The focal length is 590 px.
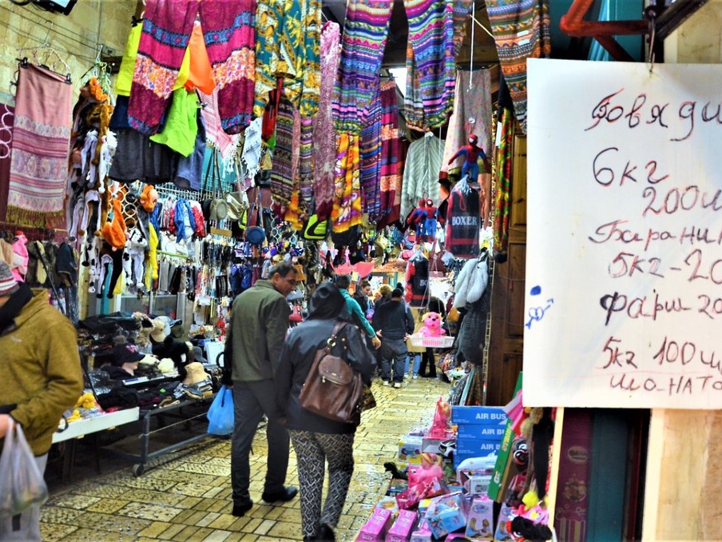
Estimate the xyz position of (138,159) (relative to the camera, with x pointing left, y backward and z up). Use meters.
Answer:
(1.27, -3.36, 0.64)

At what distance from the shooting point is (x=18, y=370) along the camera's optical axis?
2.31 meters

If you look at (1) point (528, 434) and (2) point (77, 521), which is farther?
(2) point (77, 521)

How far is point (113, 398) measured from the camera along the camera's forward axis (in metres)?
5.03

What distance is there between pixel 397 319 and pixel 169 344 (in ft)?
13.0

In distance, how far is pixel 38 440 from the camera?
7.70 ft

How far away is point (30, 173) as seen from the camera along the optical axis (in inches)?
160

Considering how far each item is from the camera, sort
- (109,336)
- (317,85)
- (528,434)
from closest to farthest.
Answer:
(528,434) < (317,85) < (109,336)

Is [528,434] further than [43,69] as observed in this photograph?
No

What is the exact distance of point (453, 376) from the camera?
629cm

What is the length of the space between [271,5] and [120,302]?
4.89m

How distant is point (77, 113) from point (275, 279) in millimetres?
2189

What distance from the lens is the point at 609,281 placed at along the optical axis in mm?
1711

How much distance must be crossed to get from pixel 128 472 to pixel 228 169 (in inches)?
133

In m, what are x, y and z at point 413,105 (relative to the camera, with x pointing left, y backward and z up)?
(-0.26, -2.95, 0.83)

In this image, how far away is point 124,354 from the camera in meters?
5.70

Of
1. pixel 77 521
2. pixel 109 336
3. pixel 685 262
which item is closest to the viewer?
pixel 685 262

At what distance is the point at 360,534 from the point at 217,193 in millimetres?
5382

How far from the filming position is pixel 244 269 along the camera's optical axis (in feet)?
28.5

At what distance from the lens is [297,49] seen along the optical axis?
3.01 metres

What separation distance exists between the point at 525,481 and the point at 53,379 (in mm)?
1992

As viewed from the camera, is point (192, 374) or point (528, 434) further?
point (192, 374)

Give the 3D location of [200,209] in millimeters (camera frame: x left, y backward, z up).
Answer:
(2036, -7427, 783)
